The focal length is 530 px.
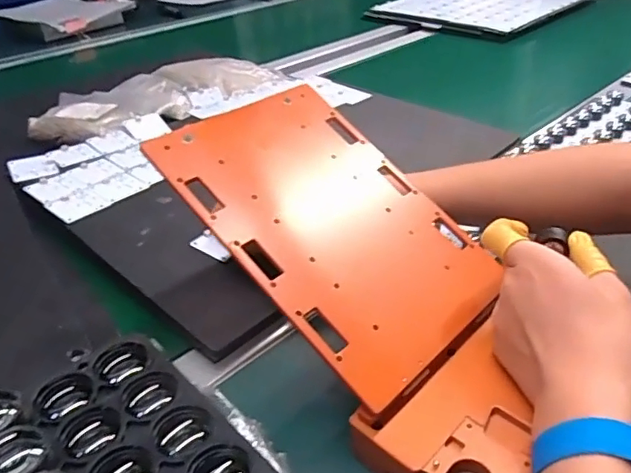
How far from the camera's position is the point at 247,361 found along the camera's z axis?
396 mm

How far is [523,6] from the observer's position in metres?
1.19

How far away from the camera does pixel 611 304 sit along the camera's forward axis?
0.29m

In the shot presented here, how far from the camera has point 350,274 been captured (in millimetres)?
348

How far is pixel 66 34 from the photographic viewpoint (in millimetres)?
1172

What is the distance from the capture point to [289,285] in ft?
1.09

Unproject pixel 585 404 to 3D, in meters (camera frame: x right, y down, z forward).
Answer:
(0.131, 0.081, 0.254)

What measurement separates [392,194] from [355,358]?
14.3cm

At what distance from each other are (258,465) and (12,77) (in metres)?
1.17

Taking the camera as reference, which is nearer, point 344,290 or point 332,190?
point 344,290

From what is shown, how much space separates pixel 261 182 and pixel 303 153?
5.1 cm

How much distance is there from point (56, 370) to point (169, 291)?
101 mm

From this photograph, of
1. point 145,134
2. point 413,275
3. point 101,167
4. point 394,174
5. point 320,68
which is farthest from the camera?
point 320,68

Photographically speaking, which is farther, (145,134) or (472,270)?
(145,134)

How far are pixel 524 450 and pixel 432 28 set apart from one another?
3.318ft

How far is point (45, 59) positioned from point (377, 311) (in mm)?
1103

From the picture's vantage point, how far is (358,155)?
42.1cm

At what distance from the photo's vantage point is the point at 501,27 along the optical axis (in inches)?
43.18

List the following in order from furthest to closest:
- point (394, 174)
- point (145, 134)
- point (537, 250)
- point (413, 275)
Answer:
1. point (145, 134)
2. point (394, 174)
3. point (413, 275)
4. point (537, 250)

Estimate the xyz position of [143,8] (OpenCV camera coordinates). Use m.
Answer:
(-0.436, -0.581, 1.376)

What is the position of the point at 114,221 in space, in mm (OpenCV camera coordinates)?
(-197, -15, 532)

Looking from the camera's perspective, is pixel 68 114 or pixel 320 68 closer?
pixel 68 114

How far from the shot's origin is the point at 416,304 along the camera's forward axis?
1.148 ft
